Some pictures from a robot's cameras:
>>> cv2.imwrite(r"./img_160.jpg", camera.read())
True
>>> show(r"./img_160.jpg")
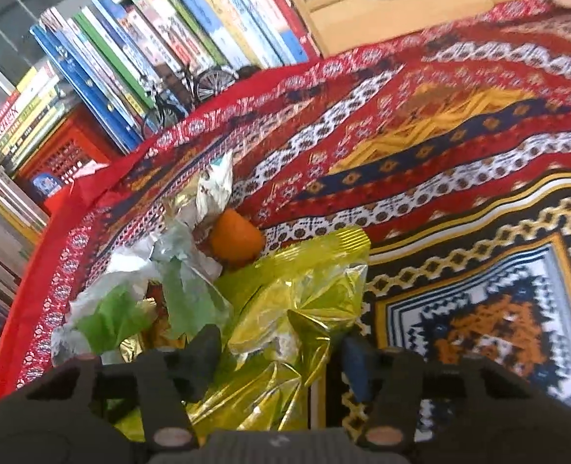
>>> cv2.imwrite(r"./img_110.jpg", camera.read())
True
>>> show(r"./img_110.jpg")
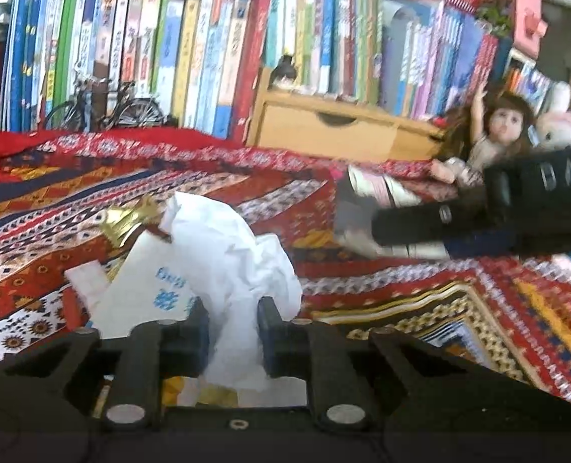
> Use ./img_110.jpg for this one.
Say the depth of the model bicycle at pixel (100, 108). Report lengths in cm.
Around 44.6 cm
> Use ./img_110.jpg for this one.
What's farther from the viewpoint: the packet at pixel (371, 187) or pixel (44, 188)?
Pixel (44, 188)
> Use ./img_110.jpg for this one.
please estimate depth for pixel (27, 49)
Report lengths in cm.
Around 34.3 cm
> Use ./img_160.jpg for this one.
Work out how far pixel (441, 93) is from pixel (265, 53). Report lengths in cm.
Around 28.7 cm
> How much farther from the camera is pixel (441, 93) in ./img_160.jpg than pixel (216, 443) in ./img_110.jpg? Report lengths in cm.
25.1 cm
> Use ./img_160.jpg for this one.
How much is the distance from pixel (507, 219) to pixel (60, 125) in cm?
Around 59.7 cm
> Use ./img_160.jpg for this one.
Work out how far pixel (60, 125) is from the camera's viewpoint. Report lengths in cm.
Around 48.3 cm
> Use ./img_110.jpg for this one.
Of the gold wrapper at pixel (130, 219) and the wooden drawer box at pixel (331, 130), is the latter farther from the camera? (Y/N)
Y
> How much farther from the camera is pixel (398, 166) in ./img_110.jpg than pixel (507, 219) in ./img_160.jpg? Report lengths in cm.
42.6 cm
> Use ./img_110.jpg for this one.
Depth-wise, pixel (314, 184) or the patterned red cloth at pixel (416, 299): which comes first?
The patterned red cloth at pixel (416, 299)
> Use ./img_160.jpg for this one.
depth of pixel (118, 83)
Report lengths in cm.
Around 48.5 cm
